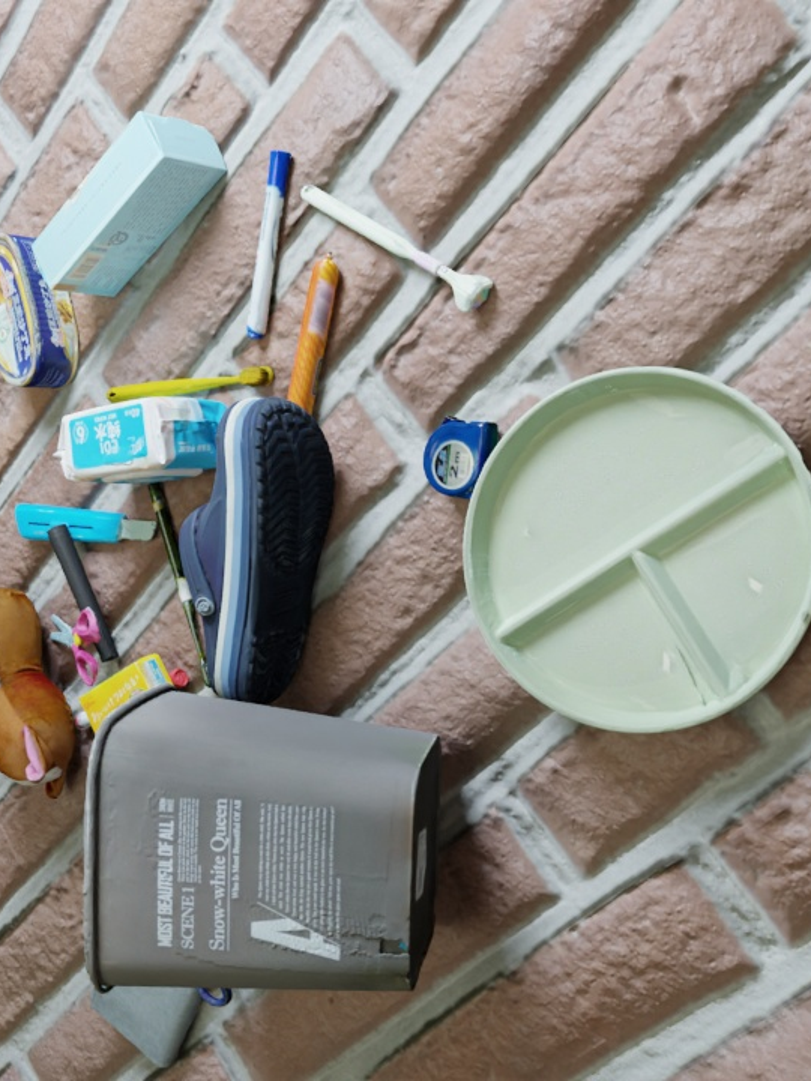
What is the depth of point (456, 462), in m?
0.959
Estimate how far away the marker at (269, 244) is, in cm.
108.8
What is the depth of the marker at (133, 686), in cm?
122.9
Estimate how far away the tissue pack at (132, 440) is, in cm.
114.2
